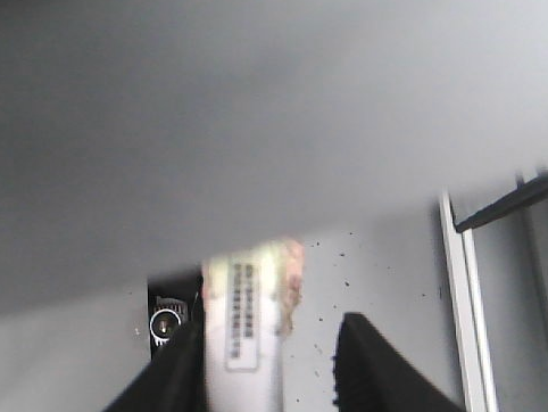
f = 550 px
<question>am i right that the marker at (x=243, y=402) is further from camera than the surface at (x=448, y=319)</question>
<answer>no</answer>
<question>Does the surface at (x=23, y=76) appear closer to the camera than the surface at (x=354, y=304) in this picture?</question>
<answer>yes</answer>
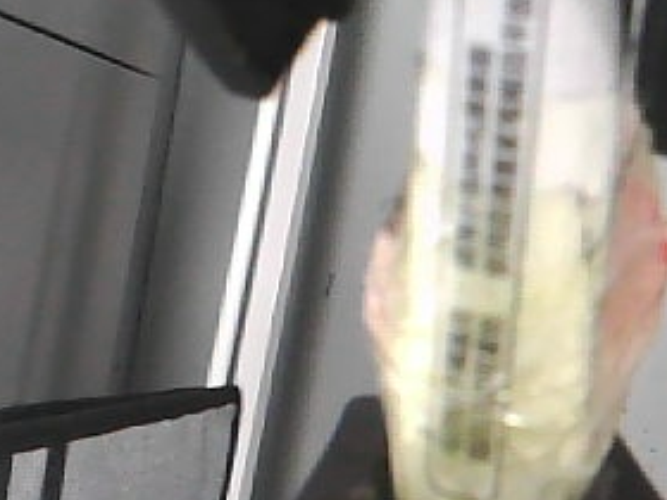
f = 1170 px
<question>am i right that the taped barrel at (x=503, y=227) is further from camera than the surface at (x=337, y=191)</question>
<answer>no</answer>
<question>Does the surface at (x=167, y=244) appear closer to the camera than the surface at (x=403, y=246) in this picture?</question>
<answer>no</answer>
